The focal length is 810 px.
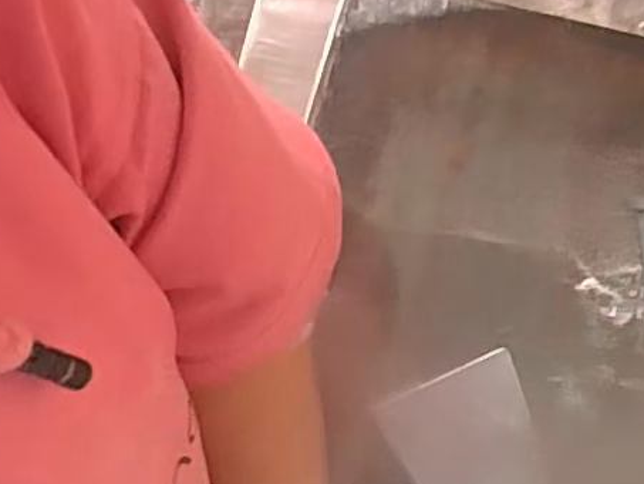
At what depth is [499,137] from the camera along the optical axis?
502 millimetres

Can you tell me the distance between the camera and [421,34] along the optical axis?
52.5cm

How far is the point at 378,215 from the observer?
0.506 m

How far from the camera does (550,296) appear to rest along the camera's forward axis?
474 millimetres

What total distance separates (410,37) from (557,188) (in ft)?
0.456

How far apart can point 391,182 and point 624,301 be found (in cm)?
16.2

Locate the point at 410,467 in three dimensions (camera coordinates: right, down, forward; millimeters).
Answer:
(54, 131, 469)

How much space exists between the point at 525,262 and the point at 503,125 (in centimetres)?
9.0

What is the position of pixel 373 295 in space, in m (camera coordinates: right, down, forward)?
(0.034, 0.033, 0.496)

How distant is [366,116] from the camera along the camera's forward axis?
51.8 centimetres

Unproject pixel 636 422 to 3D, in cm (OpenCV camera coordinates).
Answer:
(18.7, 10.7, 45.5)

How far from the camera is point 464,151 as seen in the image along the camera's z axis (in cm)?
50.5

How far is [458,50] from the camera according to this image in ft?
1.700

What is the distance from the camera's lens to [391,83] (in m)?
0.519

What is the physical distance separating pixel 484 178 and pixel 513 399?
0.138 m

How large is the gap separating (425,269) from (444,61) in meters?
0.137

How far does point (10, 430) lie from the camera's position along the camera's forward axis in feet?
0.619

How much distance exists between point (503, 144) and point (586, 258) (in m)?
0.089
